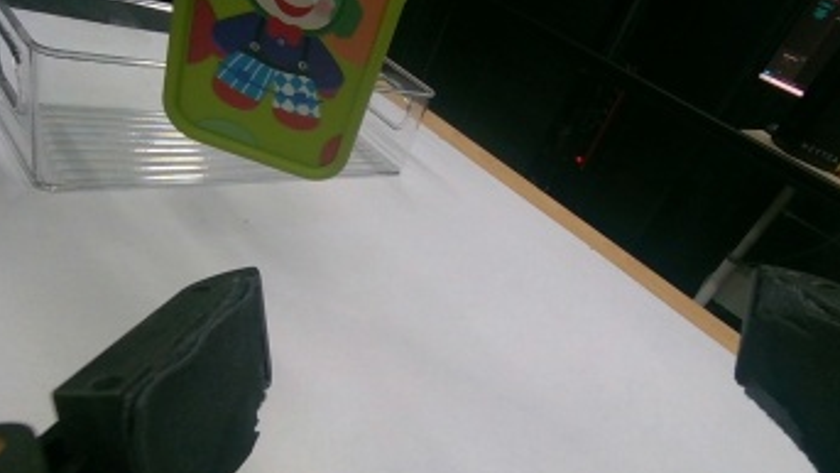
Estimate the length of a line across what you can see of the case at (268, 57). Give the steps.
Real size ~ 5.1 cm
Opposite edges: (170, 45), (379, 71)
Size in the image = sqrt((379 - 170)**2 + (71 - 45)**2) = 211 px
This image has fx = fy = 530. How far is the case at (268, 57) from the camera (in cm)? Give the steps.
Depth = focal length * real size / size in the image = 530 * 5.1 / 211 = 12.8 cm
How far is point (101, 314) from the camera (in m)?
0.218
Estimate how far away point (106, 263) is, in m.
0.241
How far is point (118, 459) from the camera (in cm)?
5.8
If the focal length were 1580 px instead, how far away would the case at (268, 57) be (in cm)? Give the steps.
Depth = focal length * real size / size in the image = 1580 * 5.1 / 211 = 38.2 cm
